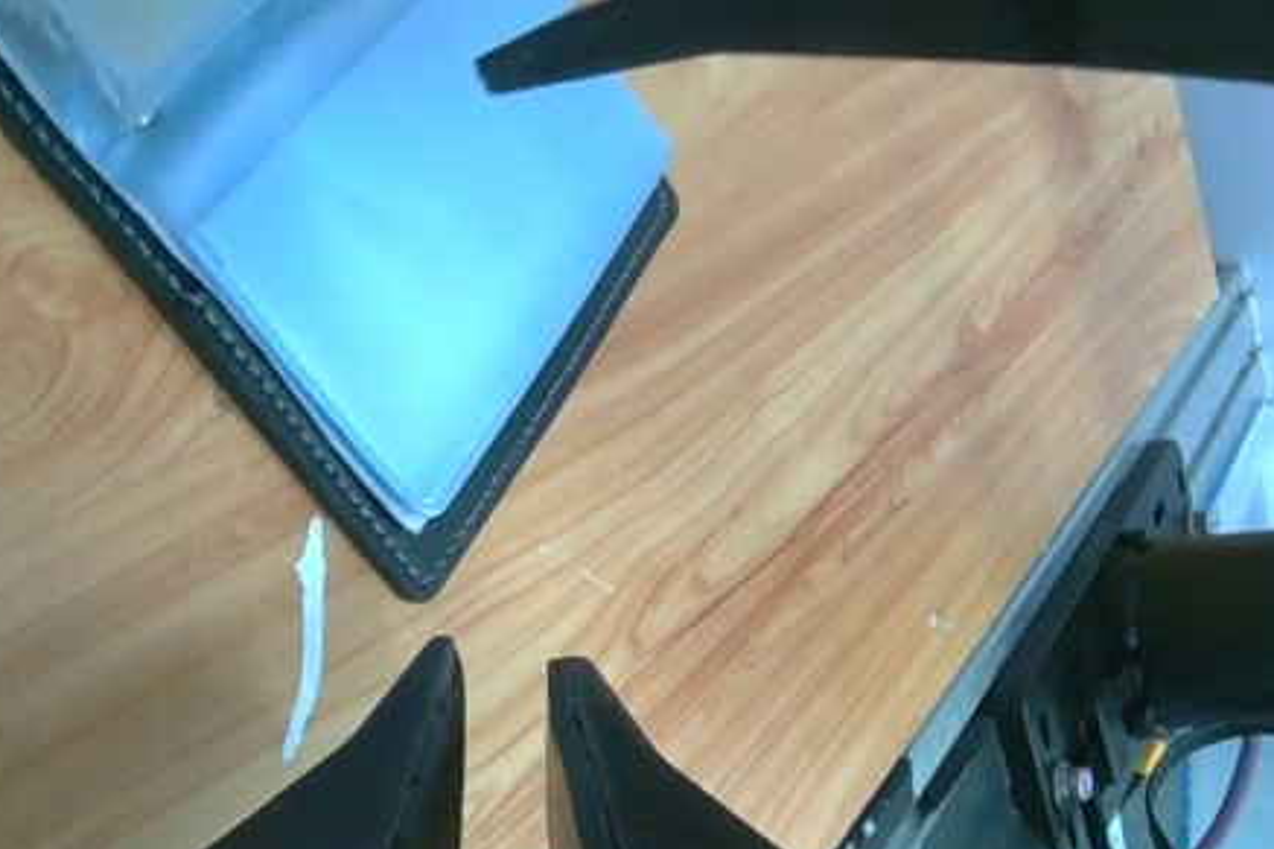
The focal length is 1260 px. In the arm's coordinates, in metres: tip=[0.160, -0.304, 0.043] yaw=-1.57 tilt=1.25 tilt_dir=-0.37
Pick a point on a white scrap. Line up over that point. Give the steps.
White scrap: at (316, 541)
Spot straight below the gripper: (307, 692)
Error right in the picture: about 0.000 m
Error up in the picture: about 0.021 m
Picture right, in the arm's axes = (cos(yaw), sin(yaw)) = (cos(-1.57), sin(-1.57)) = (0.001, -1.000)
Picture up, in the arm's axes = (-sin(yaw), cos(yaw)) = (1.000, 0.001)
Move = error right * picture right + error up * picture up = 0.000 * (0.001, -1.000) + 0.021 * (1.000, 0.001) = (0.021, 0.000) m
Goal = tip + move = (0.160, -0.304) + (0.021, 0.000) = (0.181, -0.304) m
Length of the move = sqrt(0.021^2 + 0.000^2) = 0.021 m
Lined up already (within 0.02 m)? 0.021 >= 0.02, so no
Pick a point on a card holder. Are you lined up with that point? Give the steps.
Card holder: at (386, 231)
Spot straight below the gripper: (307, 692)
Error right in the picture: about 0.000 m
Error up in the picture: about 0.065 m
Picture right, in the arm's axes = (cos(yaw), sin(yaw)) = (cos(-1.57), sin(-1.57)) = (0.001, -1.000)
Picture up, in the arm's axes = (-sin(yaw), cos(yaw)) = (1.000, 0.001)
Move = error right * picture right + error up * picture up = 0.000 * (0.001, -1.000) + 0.065 * (1.000, 0.001) = (0.065, 0.000) m
Goal = tip + move = (0.160, -0.304) + (0.065, 0.000) = (0.225, -0.304) m
Length of the move = sqrt(0.065^2 + 0.000^2) = 0.065 m
Lined up (within 0.02 m)? 0.065 >= 0.02, so no
